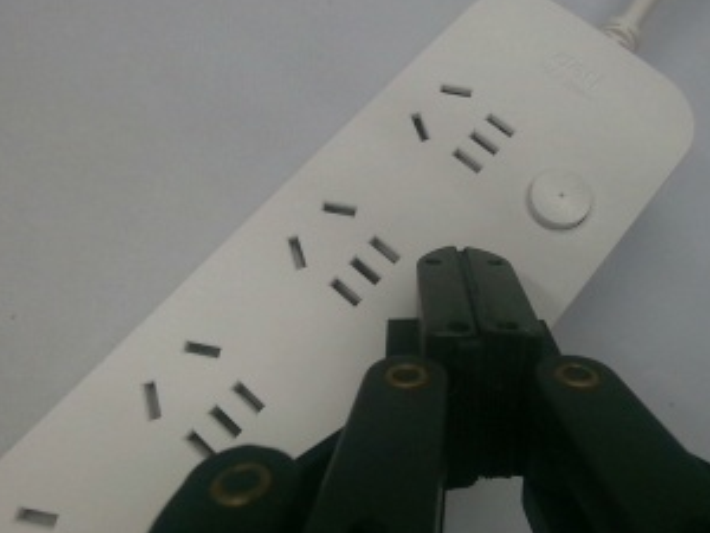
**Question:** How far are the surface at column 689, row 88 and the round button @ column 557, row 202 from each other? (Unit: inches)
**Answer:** About 3.4 in.

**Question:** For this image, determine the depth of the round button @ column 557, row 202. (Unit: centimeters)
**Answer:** About 11.2 cm.

